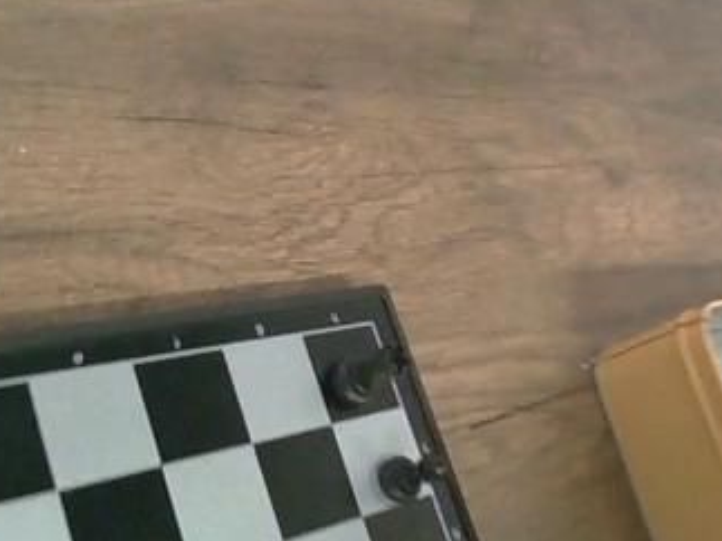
**Give an estimate of the distance between pixel (287, 497) and pixel (546, 43). [cm] Digits only.**
32.8

**Give an estimate of the distance between pixel (146, 34) and pixel (488, 166). [cm] Digits only.**
17.1

**Give an estimate of the distance between pixel (443, 166) and pixel (611, 206). [cm] Digits only.**
11.4

**So how far away from us is pixel (611, 206) in this picture? [cm] Digits only.**
46.9

**Where along the depth axis is pixel (488, 166), counting from the camera? [cm] Digits only.**
42.4

**How far back from the lens is pixel (209, 289)? [cm] Digits only.**
30.3

**Need to know the nearer one: pixel (443, 166) or pixel (546, 43).**
pixel (443, 166)

